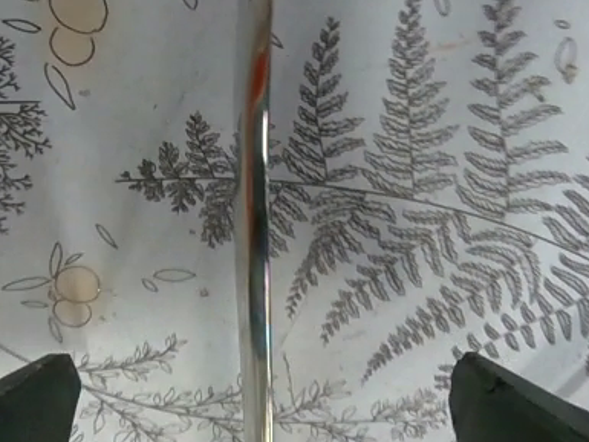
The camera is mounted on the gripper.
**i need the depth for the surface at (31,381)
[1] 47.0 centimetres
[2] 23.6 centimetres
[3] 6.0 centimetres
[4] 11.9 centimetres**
4

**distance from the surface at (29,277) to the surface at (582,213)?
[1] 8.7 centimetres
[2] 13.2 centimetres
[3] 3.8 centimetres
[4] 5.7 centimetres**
2

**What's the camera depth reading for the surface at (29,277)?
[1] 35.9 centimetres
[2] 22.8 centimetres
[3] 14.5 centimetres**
3

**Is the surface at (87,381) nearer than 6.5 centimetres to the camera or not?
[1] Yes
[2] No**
2

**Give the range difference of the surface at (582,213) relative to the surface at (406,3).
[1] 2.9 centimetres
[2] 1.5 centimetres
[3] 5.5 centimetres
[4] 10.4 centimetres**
1

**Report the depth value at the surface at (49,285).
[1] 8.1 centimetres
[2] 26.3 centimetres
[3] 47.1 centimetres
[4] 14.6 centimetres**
4

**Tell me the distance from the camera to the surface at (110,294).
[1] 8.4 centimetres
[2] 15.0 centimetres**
2

